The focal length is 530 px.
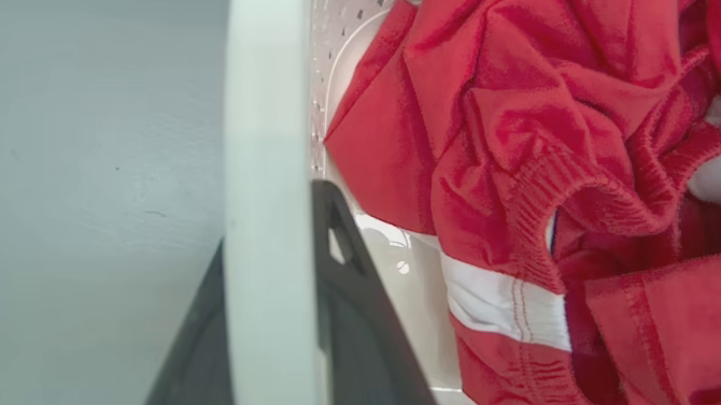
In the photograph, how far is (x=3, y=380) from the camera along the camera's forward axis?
0.204 m

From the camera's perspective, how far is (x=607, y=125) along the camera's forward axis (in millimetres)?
159

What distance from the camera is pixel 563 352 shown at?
161mm

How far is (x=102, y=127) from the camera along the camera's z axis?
21.7cm

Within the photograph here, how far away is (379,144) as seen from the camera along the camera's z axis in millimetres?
172

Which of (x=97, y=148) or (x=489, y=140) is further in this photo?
(x=97, y=148)

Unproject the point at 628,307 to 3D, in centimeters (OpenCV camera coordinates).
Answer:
(7.3, 2.9, 15.5)

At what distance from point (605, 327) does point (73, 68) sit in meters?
0.225

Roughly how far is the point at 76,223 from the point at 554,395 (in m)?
0.191

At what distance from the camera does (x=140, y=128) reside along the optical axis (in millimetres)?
219

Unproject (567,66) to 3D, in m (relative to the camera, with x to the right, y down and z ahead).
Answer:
(0.060, -0.040, 0.161)

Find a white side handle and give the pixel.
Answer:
[268,93]

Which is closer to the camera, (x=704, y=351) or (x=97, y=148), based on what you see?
(x=704, y=351)

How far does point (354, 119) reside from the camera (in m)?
0.173

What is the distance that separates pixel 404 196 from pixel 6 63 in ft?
0.604

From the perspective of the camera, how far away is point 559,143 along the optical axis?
0.506 feet

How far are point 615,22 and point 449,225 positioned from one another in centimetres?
7.6
